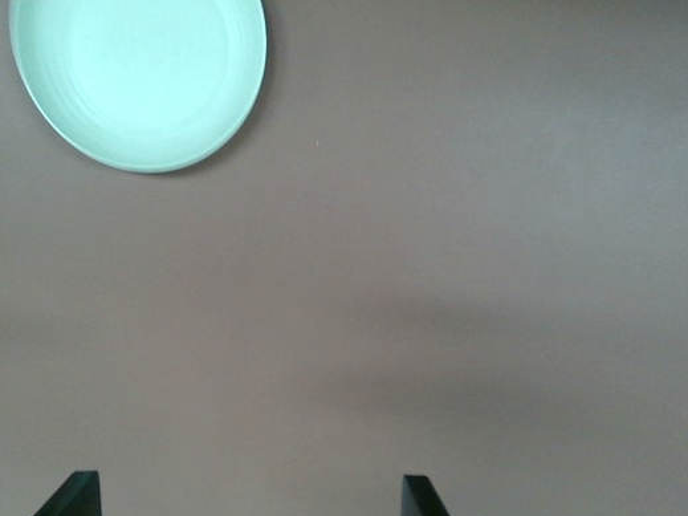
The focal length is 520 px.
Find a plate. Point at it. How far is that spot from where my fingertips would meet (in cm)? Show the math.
Where the fingertips would meet: at (255, 486), depth: about 16.4 cm
Plate: at (143, 70), depth: about 48.3 cm
Ahead = object depth - fingertip depth = 48.3 - 16.4 = 31.9 cm
Right of the fingertips: about -12.7 cm
Down from the fingertips: about -27.6 cm
Total distance = sqrt(ahead^2 + right^2 + down^2) = sqrt(31.9^2 + (-12.7)^2 + (-27.6)^2) = 44.1 cm
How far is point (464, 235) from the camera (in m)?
0.532
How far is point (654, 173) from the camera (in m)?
0.522
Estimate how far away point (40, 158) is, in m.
0.506
